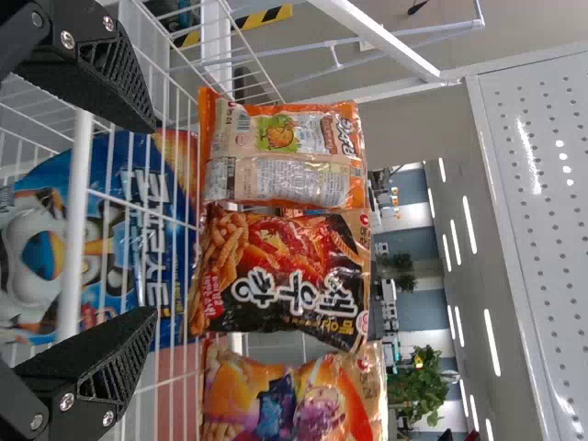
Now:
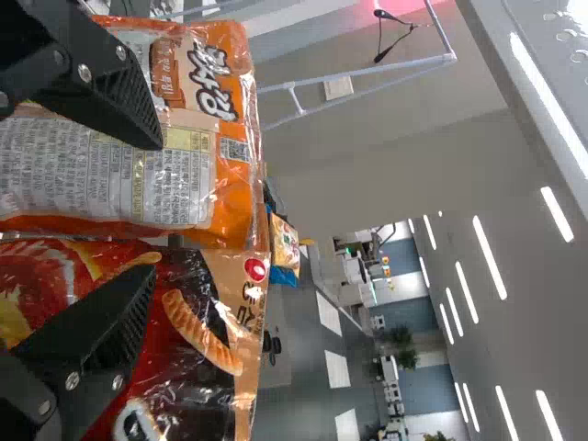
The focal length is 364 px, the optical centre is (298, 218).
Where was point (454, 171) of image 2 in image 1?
[469, 123]
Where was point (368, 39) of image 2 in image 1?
out of view
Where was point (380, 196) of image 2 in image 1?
[400, 142]
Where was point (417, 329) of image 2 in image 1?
[418, 256]
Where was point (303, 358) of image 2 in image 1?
hidden
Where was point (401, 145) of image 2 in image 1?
[424, 99]
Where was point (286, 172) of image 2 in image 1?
hidden
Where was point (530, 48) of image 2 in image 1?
[494, 146]
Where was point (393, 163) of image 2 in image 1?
[415, 115]
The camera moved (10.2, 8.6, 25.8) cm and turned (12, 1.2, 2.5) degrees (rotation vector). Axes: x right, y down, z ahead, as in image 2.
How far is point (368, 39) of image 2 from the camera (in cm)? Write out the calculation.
Same point in image 1: out of view, so can't triangulate
Depth ≈ 162.6 cm
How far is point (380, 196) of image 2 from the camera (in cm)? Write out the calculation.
Same point in image 1: (400, 142)
Lens distortion: small
Corrected for the turn = (400, 142) rotated by (-12, -1.2, -2.5) degrees = (388, 215)
Parallax in y = 215 - 196 = 19 px
Pixels from centre = 215 - 218 = -3 px
Depth = (focal length * move down - pixels from centre * move ahead) / parallax = (364 * 8.6 - (-3) * 25.8) / 19 = (3130.4 - (-77.4)) / 19 = 3207.8 / 19 = 168.8 cm
